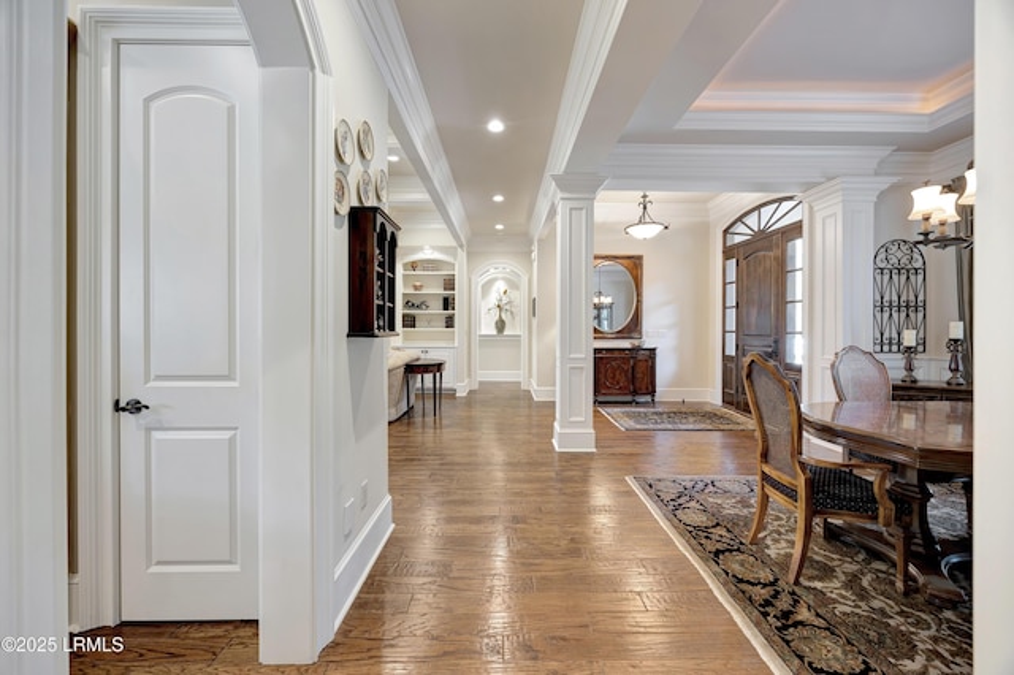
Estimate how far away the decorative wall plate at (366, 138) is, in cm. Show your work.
Edges: (365, 120), (367, 160)
Actual size ≈ 18.9 cm
Size in the image = √((367 − 365)² + (160 − 120)²) = 40 px
Focal length ≈ 460 px
Distance = focal length × actual size ÷ size in the image = 460 × 18.9 ÷ 40 = 217.3 cm
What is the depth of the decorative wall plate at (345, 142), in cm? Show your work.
Edges: (343, 118), (345, 165)
Actual size ≈ 19.0 cm
Size in the image = √((345 − 343)² + (165 − 118)²) = 47 px
Distance = focal length × actual size ÷ size in the image = 460 × 19.0 ÷ 47 = 186.0 cm
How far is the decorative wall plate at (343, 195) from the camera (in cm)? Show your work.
Edges: (341, 171), (341, 215)
Actual size ≈ 18.0 cm
Size in the image = 215 − 171 = 44 px
Distance = focal length × actual size ÷ size in the image = 460 × 18.0 ÷ 44 = 188.2 cm
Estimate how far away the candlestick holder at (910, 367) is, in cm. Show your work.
Edges: (911, 347), (908, 383)
Actual size ≈ 31.4 cm
Size in the image = √((911 − 908)² + (383 − 347)²) = 36 px
Distance = focal length × actual size ÷ size in the image = 460 × 31.4 ÷ 36 = 401.2 cm
